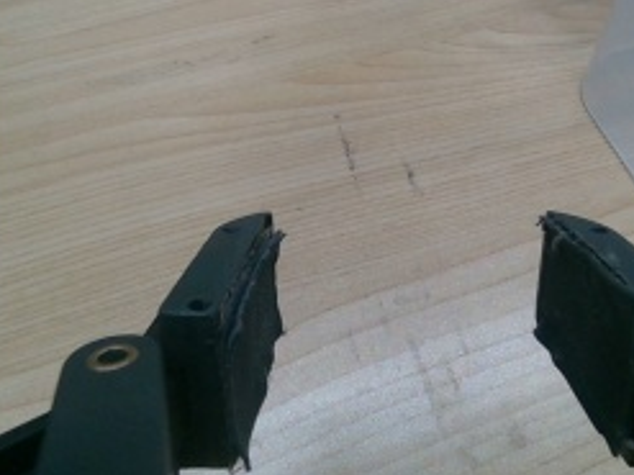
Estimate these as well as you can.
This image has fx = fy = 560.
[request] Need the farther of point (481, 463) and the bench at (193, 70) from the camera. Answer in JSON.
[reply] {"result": "bench at (193, 70)"}
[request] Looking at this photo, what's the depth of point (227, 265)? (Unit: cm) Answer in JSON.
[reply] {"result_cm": 8.4}
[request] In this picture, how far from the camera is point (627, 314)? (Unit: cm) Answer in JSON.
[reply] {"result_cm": 7.3}
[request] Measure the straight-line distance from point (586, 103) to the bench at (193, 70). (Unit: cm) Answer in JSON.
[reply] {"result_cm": 17.0}
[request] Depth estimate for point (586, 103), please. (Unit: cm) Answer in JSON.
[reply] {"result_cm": 22.0}
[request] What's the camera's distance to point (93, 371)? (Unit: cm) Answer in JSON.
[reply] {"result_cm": 6.7}
